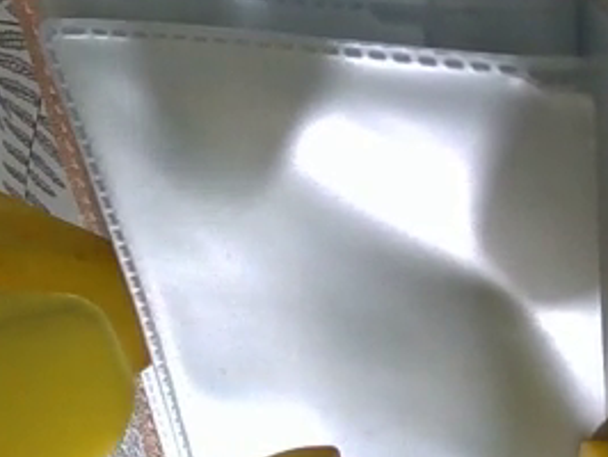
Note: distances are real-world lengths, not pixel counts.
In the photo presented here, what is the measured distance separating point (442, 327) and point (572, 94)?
32 mm

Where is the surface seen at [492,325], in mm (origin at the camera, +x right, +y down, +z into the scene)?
(19, 10, 90)

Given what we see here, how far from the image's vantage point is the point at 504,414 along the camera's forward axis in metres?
0.096

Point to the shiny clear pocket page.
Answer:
[403,220]

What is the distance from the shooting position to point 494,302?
0.089 m

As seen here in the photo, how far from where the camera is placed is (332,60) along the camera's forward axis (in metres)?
0.085

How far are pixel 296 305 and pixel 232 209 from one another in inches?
0.53

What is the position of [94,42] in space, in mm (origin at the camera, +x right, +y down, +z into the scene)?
(-24, -22, 107)

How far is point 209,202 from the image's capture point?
109mm

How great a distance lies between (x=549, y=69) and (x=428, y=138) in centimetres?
1.4

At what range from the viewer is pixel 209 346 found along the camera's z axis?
12.4 centimetres

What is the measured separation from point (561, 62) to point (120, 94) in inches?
2.23

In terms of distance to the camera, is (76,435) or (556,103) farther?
(76,435)

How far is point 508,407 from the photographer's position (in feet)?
0.312

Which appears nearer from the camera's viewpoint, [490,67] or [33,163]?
[490,67]

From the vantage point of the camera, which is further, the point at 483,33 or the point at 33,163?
the point at 33,163

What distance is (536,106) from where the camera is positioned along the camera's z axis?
0.074 m

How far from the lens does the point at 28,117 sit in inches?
6.03
